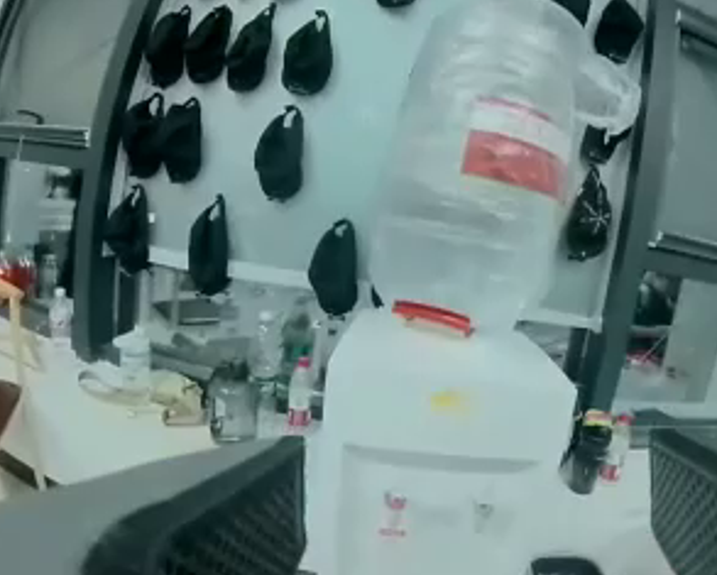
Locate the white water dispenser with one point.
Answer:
[436,475]

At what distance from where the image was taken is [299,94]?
105.9 cm

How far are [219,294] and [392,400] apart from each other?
1018 mm

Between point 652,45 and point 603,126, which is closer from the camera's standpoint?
point 603,126

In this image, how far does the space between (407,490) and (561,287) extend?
825mm

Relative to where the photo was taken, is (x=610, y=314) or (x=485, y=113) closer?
(x=485, y=113)

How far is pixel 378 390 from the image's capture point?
0.414m

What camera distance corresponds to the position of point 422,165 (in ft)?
1.383

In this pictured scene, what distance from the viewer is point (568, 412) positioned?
38.9cm

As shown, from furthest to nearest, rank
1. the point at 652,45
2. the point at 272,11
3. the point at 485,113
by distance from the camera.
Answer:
the point at 272,11 → the point at 652,45 → the point at 485,113

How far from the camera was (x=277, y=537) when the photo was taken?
0.082 meters

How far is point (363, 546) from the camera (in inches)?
19.34

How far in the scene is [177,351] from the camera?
1366 millimetres

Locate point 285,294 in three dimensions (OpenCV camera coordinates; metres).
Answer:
(-0.241, 0.025, 1.251)

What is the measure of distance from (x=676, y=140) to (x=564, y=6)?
1.874 feet

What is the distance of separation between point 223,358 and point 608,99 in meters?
1.374

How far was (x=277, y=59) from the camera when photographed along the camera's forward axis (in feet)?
3.458

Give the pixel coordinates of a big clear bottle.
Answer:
(483, 172)

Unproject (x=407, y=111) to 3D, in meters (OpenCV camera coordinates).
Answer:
(0.055, -0.230, 0.450)
